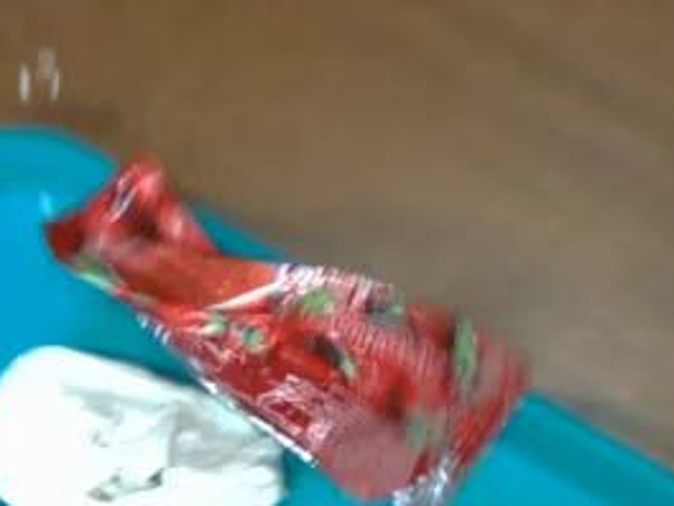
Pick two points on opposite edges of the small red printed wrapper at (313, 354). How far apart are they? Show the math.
Physical size ≈ 13.6 cm
Edges: (64, 214), (484, 451)
Size in the image = √((484 - 64)² + (451 - 214)²) = 482 px
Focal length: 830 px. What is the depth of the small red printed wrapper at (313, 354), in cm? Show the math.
Distance from the camera = focal length · physical size / size in the image = 830 · 13.6 / 482 = 23.4 cm
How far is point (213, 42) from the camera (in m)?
0.266
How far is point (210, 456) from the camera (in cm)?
21.6
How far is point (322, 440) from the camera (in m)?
0.217
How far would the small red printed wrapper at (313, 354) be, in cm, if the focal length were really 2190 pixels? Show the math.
Distance from the camera = focal length · physical size / size in the image = 2190 · 13.6 / 482 = 61.8 cm
